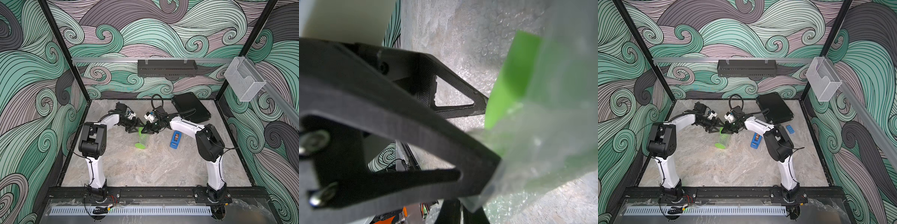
**Question:** Guess how far pixel (442, 48) is from the lens. Give it in inches. No need to be exact.
**Answer:** 10 inches

**Question:** Farther one, the bubble wrap seen at (472, 201) or pixel (454, 18)?
**Answer:** Pixel (454, 18)

**Question:** Pixel (549, 14) vs pixel (489, 8): is the first one nearer the camera? True or false?
**Answer:** True

**Question:** Does pixel (380, 159) fall at a range of less than 15 inches from the camera? True or false?
**Answer:** False

**Question:** Work out how far pixel (470, 75) is from the camera's viewpoint. Give it in inches. No need to be exact.
**Answer:** 8 inches

**Question:** If you measured straight from the bubble wrap seen at (472, 201) to pixel (454, 18) with a ruler, what would you get (inches)? No need to be exact.
**Answer:** 9 inches

**Question:** Not the pixel distance, the real one: how far is pixel (470, 75) from pixel (489, 8) (inches)? No need to be exact.
**Answer:** 3 inches

